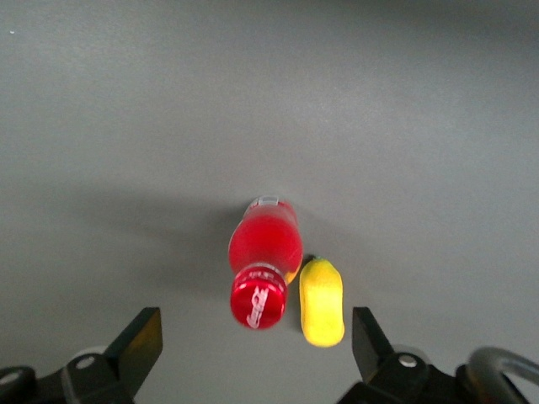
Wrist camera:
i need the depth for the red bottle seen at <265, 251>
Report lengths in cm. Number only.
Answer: 17.7
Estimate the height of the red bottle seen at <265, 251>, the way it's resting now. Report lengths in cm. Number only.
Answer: 18.0
